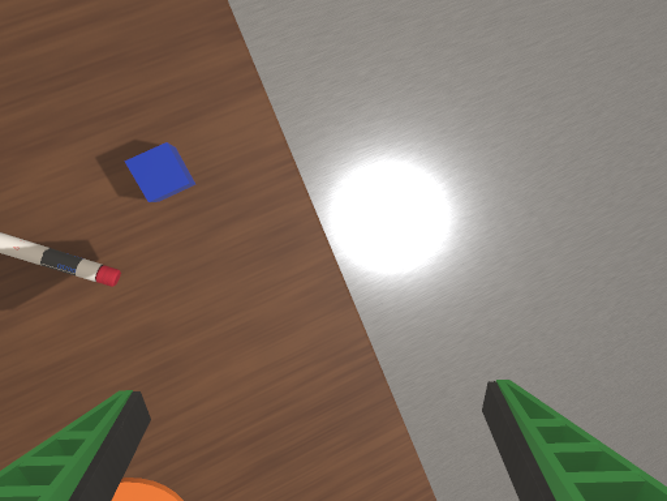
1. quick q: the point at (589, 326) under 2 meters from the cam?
yes
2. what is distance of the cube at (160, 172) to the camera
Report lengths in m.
About 0.198 meters from the camera.
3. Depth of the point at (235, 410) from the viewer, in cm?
The depth is 24.9 centimeters.
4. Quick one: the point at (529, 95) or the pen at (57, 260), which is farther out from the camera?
The more distant is the point at (529, 95).
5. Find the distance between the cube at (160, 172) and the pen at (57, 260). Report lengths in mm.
Close to 76 millimeters.
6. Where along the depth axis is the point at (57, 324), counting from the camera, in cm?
The depth is 22.0 centimeters.
